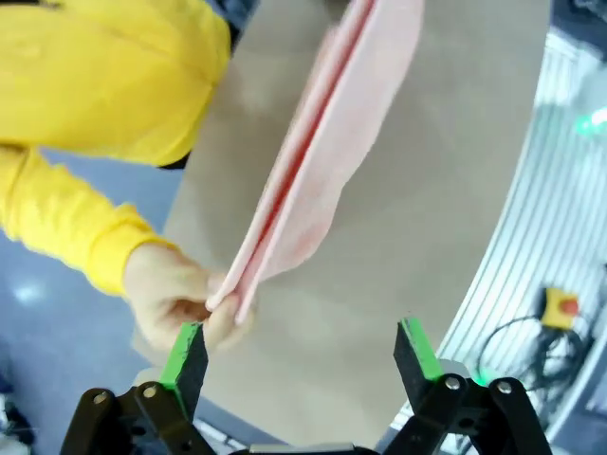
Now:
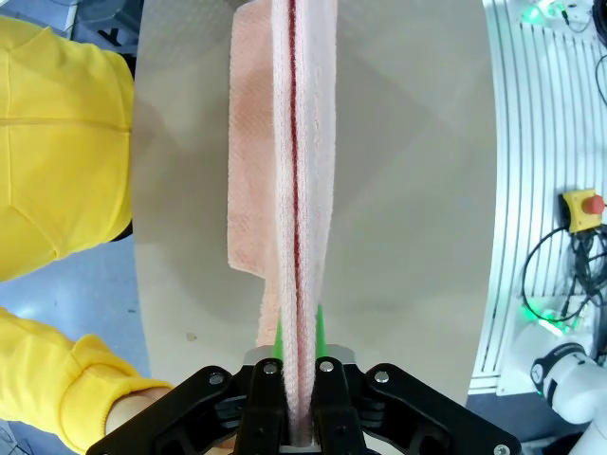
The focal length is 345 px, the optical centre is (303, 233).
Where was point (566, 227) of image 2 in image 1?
[539, 318]
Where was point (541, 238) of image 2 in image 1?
[513, 318]
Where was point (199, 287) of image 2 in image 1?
[215, 234]
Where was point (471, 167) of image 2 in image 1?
[470, 227]
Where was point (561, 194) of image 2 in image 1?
[545, 288]
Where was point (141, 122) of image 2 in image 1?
[226, 86]
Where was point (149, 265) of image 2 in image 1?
[182, 200]
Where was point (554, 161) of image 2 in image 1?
[550, 257]
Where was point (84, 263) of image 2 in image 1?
[114, 186]
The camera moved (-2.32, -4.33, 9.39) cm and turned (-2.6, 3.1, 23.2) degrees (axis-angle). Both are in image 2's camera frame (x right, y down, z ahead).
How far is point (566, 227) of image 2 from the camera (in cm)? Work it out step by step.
Match in image 1: (539, 318)
Lens distortion: too large to triangulate
Depth ≈ 57.0 cm
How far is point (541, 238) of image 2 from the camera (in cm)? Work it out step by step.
Match in image 1: (513, 318)
Lens distortion: too large to triangulate
Depth ≈ 59.8 cm
